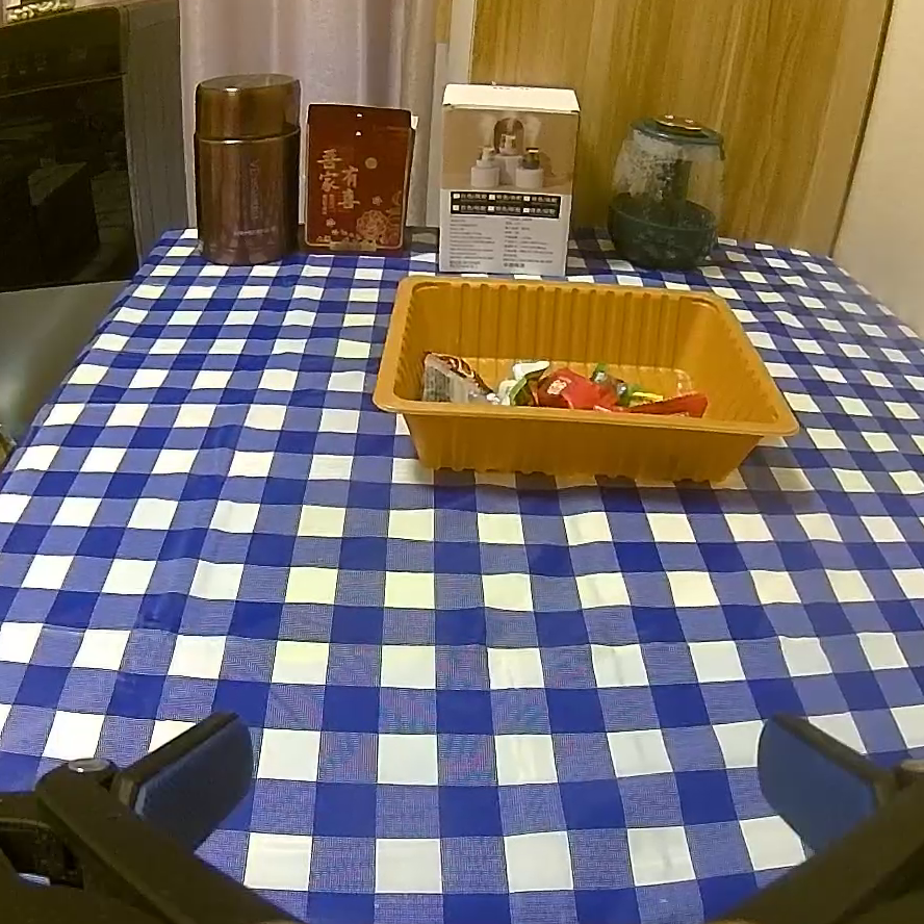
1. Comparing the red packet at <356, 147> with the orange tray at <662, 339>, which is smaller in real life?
red packet
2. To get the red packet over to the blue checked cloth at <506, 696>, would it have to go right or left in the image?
right
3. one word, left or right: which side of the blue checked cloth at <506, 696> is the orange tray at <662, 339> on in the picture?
right
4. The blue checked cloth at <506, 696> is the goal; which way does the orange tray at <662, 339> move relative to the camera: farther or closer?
closer
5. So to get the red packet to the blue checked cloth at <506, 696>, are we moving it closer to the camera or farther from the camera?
closer
